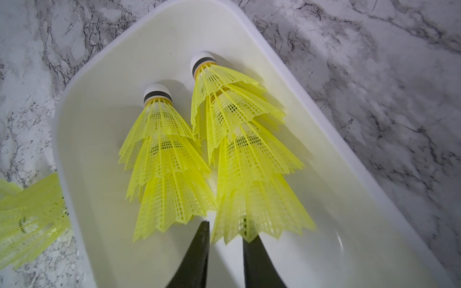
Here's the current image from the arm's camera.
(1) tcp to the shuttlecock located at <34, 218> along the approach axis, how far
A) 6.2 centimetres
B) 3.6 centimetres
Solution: B)
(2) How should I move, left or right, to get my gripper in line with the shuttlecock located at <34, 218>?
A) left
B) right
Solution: A)
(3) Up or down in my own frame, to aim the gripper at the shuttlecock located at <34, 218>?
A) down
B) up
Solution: A)
